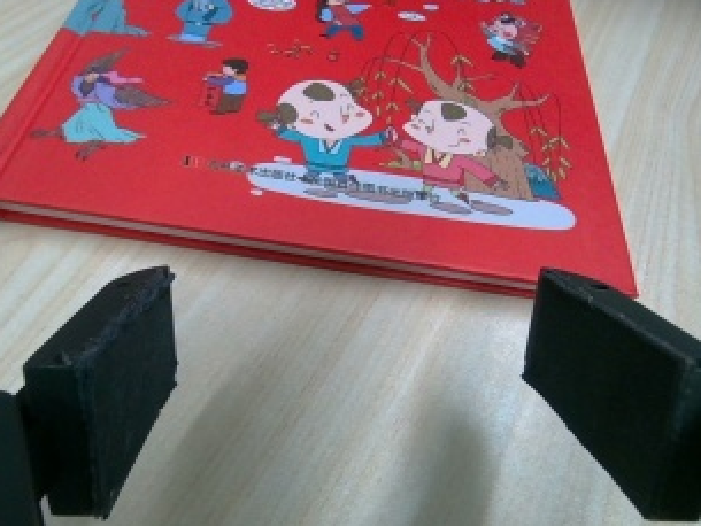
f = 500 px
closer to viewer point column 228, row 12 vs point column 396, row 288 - point column 396, row 288
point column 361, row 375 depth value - 11.9 cm
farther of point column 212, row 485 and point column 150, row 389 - point column 212, row 485
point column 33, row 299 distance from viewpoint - 11.8 cm
